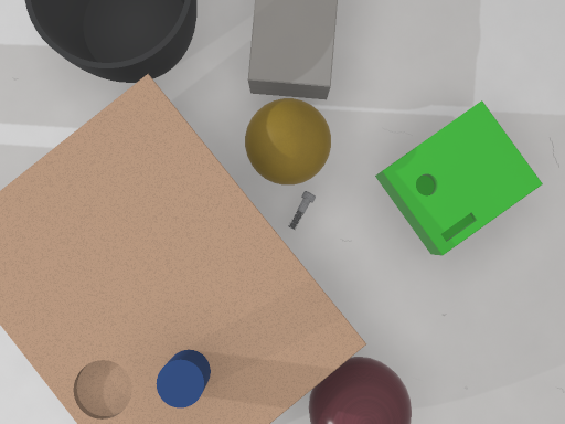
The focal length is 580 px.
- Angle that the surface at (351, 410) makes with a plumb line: 68°
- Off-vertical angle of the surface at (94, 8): 89°
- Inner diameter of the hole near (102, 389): 3.5 cm
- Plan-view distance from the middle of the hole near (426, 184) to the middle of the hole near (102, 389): 23.8 cm
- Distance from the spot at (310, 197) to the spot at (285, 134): 6.4 cm
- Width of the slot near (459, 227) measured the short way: 0.6 cm
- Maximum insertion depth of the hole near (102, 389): 0.6 cm
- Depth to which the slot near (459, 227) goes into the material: 0.6 cm
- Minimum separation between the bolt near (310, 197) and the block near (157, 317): 0.9 cm
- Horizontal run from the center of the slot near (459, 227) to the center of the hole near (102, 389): 24.4 cm
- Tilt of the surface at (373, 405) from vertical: 68°
